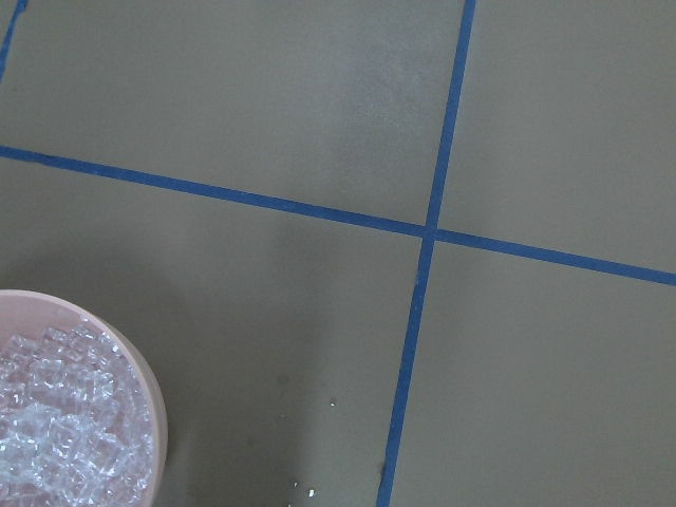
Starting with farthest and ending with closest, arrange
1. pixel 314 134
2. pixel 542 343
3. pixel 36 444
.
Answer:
pixel 314 134 → pixel 542 343 → pixel 36 444

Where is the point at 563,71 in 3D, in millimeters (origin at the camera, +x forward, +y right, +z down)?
(437, 201, -162)

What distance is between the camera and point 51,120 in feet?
1.41

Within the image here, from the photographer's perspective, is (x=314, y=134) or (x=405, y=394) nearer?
(x=405, y=394)

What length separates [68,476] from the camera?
33.7 cm

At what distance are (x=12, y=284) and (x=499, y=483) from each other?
0.43 m

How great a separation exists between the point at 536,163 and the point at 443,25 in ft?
0.50

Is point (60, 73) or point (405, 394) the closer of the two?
point (405, 394)

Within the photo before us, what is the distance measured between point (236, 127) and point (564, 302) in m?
0.32

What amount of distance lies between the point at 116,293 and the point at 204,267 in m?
0.07

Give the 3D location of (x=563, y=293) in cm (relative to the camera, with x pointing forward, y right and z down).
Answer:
(40.6, 18.6, 3.4)

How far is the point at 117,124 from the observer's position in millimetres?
428

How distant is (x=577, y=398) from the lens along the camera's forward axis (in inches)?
15.44

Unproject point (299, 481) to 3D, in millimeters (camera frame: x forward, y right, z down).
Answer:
(381, -31, 179)

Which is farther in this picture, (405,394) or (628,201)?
(628,201)

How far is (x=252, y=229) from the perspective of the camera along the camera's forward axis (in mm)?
413

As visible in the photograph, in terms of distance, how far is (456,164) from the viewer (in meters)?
0.42

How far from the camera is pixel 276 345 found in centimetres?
39.8

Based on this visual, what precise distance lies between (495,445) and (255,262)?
243mm

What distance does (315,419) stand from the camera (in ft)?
1.27

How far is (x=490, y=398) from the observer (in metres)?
0.39

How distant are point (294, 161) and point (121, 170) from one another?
0.487 ft

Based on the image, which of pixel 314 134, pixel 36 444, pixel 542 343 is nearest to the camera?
pixel 36 444
